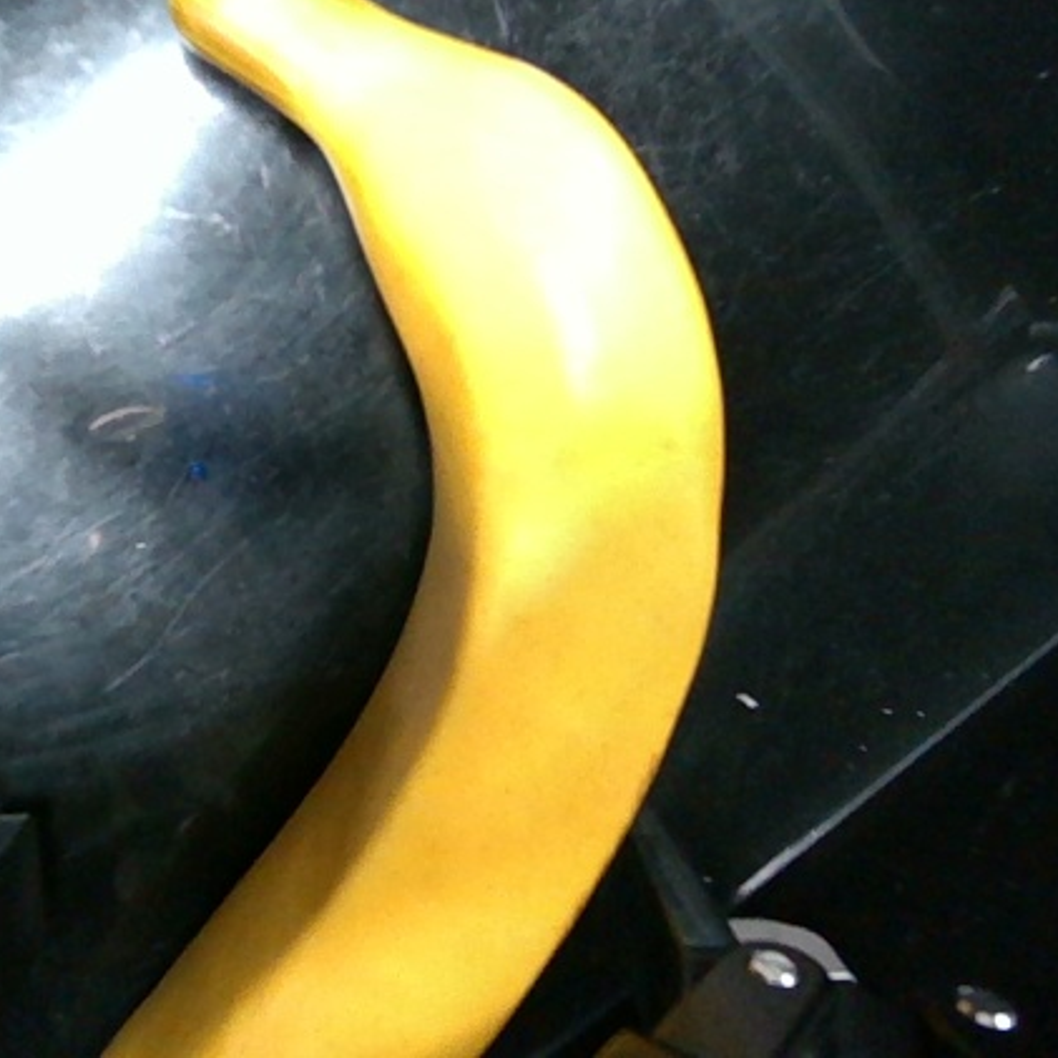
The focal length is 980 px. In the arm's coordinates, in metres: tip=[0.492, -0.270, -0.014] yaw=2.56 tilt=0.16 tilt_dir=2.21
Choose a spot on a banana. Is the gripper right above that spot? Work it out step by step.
Banana: pixel (443, 855)
Spot straight below the gripper: (331, 834)
Offset right in the picture ≈ 0.011 m
Offset up in the picture ≈ 0.020 m, after correcting for the viewing angle (in raw pixels, the point is below the landing spot)
Picture right, in the arm's axes = (cos(yaw), sin(yaw)) = (cos(2.56), sin(2.56)) = (-0.836, 0.549)
Picture up, in the arm's axes = (-sin(yaw), cos(yaw)) = (-0.549, -0.836)
Move = offset right · picture right + offset up · picture up = 0.011 · (-0.836, 0.549) + 0.020 · (-0.549, -0.836) = (-0.020, -0.011) m
Target = tip + move = (0.492, -0.270) + (-0.020, -0.011) = (0.472, -0.281) m
Length of the move = √((-0.020)² + (-0.011)²) = 0.023 m
Lined up (within 0.02 m)? 0.023 ≥ 0.02, so no
